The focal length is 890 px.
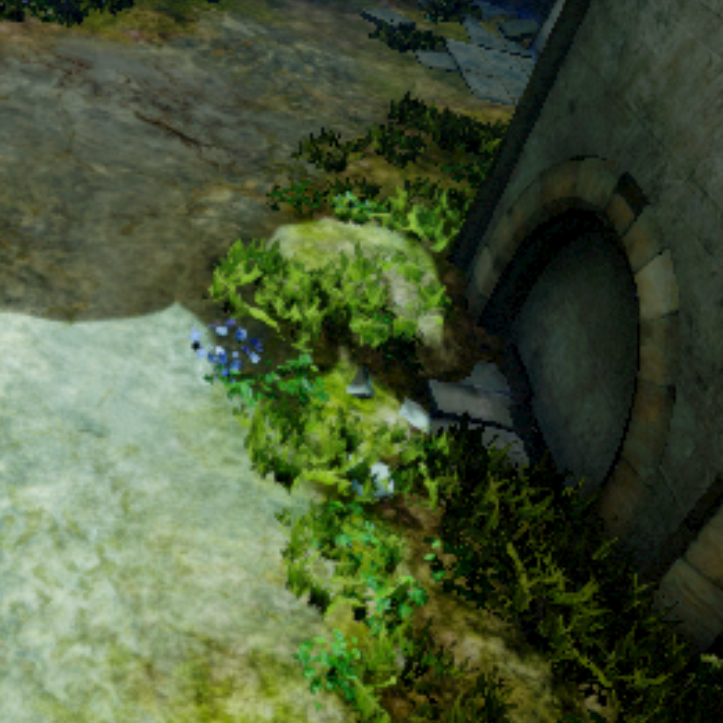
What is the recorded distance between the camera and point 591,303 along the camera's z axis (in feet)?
26.9

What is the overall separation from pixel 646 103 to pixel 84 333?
198 inches

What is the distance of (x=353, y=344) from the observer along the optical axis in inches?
346

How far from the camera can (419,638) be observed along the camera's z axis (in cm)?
609

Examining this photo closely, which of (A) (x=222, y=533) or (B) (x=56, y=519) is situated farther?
(A) (x=222, y=533)

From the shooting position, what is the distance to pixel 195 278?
859 centimetres

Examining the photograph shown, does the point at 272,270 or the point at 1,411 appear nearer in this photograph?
the point at 1,411

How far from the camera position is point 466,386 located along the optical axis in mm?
9004

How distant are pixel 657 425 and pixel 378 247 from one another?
3488 millimetres

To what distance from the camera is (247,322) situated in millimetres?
8378

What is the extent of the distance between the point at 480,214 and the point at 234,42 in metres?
6.44

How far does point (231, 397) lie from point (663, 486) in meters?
3.30

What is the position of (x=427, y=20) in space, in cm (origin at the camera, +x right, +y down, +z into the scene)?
(141, -714, 1781)

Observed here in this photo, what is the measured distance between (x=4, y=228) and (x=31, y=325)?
1620mm

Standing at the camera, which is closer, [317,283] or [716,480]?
[716,480]

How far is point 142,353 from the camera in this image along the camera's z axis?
304 inches

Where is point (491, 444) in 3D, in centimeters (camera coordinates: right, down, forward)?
(112, 65, 858)

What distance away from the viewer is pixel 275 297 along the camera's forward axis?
854 centimetres

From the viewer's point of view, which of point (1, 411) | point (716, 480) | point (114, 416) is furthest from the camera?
point (114, 416)

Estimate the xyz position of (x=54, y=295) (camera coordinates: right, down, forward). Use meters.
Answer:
(-2.80, -0.61, 7.84)

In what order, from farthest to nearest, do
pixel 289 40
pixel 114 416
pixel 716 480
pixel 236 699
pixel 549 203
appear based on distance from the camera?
1. pixel 289 40
2. pixel 549 203
3. pixel 114 416
4. pixel 716 480
5. pixel 236 699

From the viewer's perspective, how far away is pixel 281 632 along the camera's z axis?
5971 millimetres

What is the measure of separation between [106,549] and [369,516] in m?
2.04
